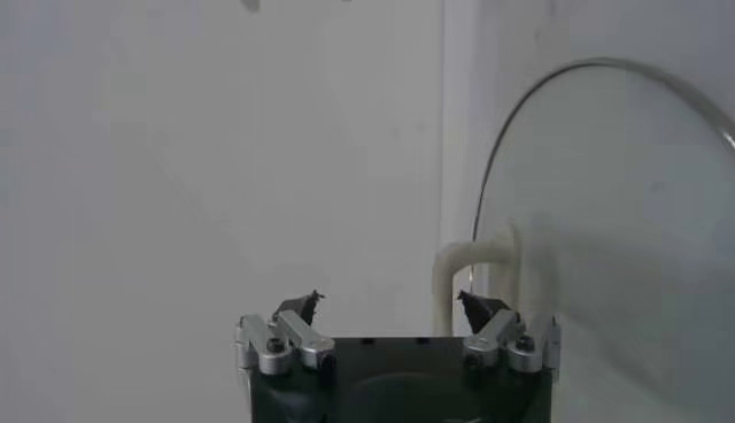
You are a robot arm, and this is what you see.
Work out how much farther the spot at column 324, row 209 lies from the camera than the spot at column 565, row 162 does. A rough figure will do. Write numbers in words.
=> thirty-two centimetres
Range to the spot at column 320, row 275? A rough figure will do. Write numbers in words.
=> fifty-four centimetres
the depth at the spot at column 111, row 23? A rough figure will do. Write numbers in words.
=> forty-nine centimetres
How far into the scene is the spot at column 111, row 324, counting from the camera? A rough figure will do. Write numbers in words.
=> fifty-two centimetres
